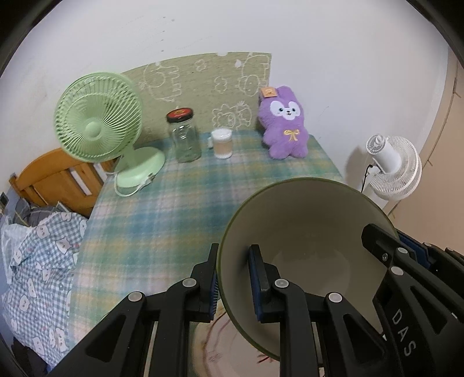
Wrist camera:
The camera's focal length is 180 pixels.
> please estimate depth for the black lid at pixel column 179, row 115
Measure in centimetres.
38.7 centimetres
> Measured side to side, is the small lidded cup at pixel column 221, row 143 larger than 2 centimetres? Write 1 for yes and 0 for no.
1
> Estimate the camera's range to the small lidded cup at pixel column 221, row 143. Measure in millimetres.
450 millimetres
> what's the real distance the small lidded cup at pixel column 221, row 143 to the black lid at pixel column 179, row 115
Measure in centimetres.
13.4 centimetres
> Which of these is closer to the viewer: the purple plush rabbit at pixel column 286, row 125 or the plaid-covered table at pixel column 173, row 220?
the plaid-covered table
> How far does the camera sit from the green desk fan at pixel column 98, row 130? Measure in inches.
9.9 inches
